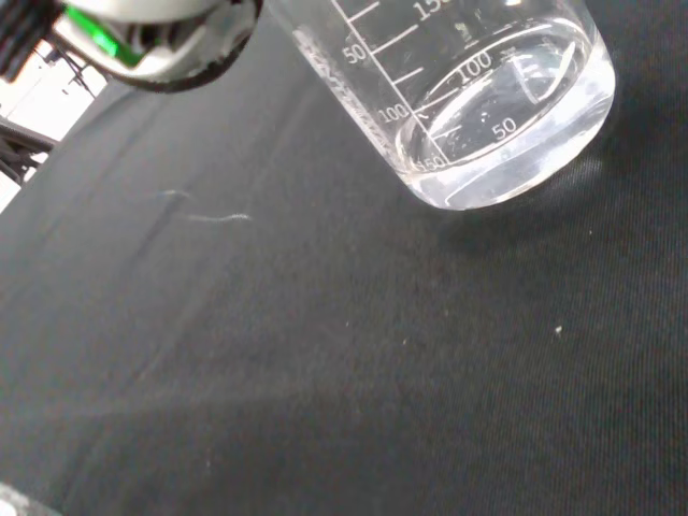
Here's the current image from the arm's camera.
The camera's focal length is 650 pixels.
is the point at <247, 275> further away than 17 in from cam No
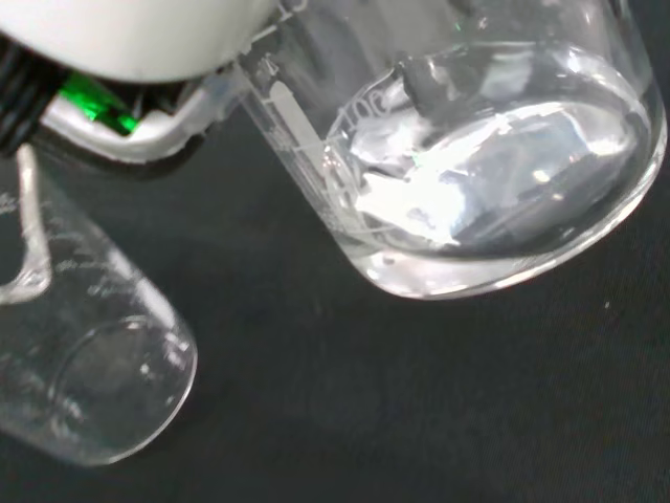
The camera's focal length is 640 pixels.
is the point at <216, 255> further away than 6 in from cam Yes
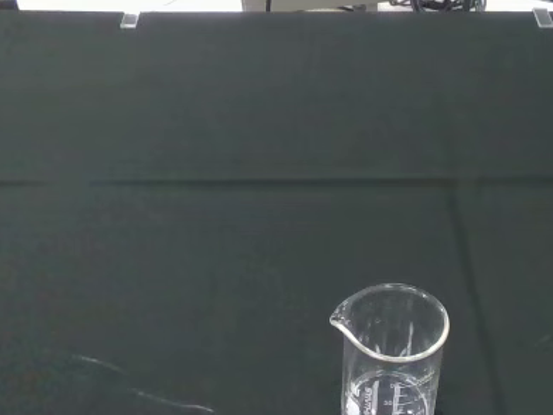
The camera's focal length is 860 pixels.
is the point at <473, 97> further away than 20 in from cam Yes
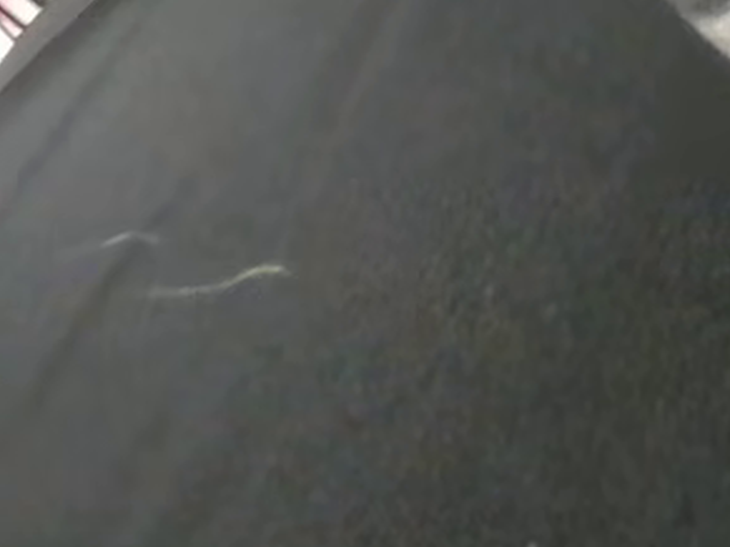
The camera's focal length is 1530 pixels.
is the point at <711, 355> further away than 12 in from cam No
